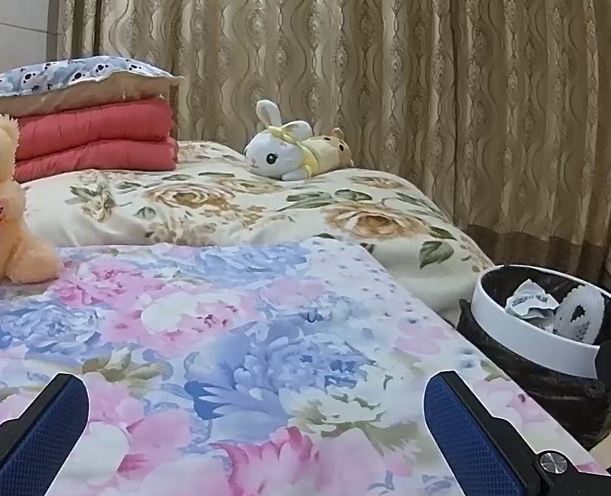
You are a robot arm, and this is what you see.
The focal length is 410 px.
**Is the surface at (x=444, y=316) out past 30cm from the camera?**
Yes

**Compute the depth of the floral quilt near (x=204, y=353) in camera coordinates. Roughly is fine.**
32cm

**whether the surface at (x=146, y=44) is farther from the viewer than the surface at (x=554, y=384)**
Yes

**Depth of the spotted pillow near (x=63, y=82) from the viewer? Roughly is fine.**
85cm

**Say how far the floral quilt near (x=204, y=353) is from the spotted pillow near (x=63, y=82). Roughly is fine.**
89cm

